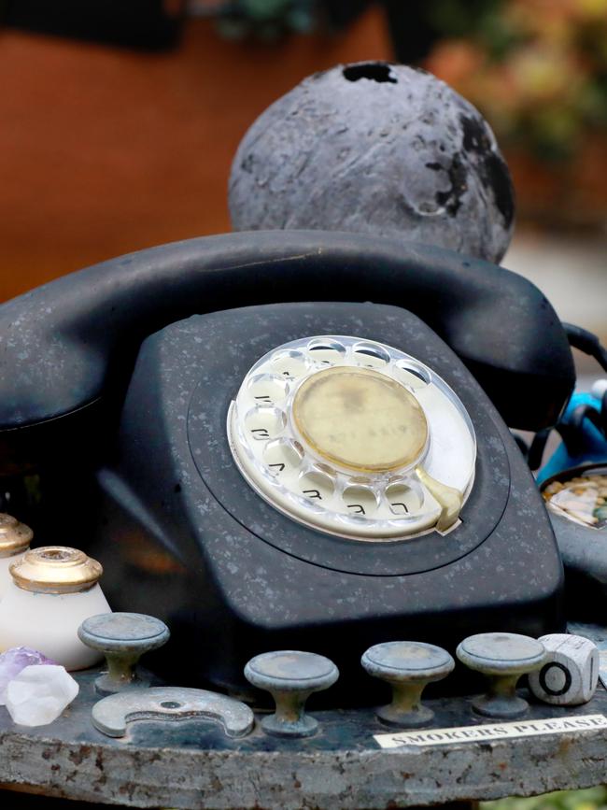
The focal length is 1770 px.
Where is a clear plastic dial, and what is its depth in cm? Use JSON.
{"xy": [353, 438], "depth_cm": 55.4}
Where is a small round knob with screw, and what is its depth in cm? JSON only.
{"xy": [290, 688], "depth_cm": 47.9}
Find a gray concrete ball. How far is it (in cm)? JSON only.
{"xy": [374, 163], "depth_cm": 68.8}
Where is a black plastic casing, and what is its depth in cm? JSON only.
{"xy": [285, 561], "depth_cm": 52.0}
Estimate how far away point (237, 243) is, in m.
0.615
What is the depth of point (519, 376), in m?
0.635
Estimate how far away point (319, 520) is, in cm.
53.6
